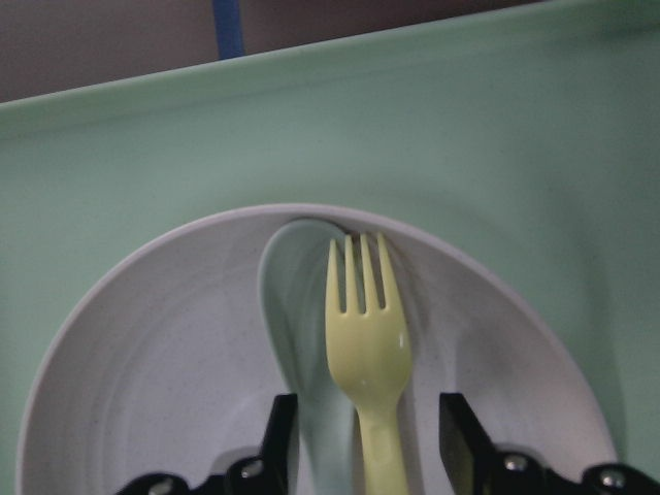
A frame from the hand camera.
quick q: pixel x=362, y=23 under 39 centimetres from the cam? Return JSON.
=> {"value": true}
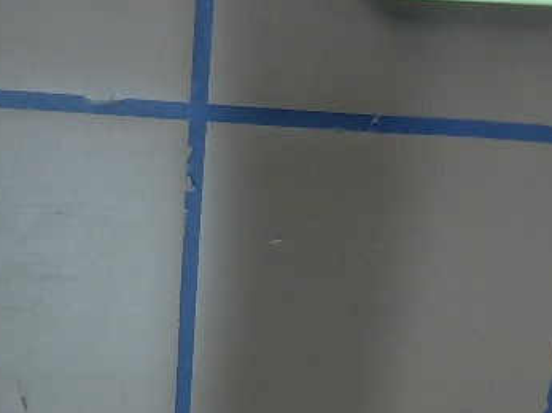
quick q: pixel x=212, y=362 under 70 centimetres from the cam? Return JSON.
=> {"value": true}
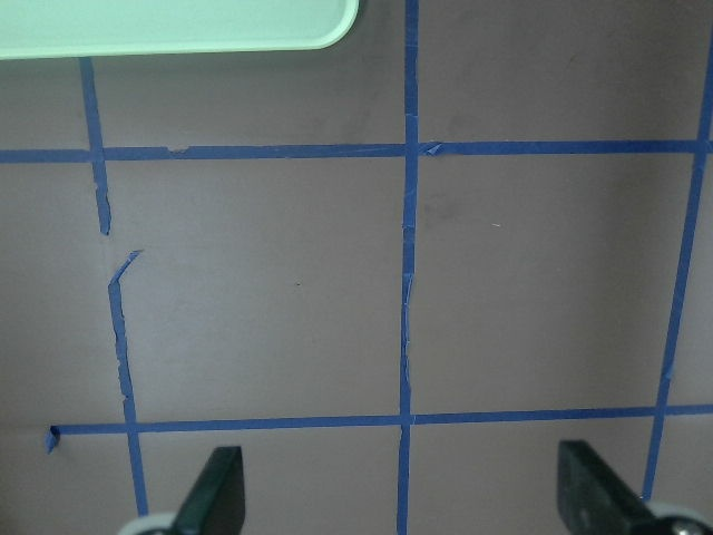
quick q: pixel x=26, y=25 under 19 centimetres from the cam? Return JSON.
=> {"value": false}
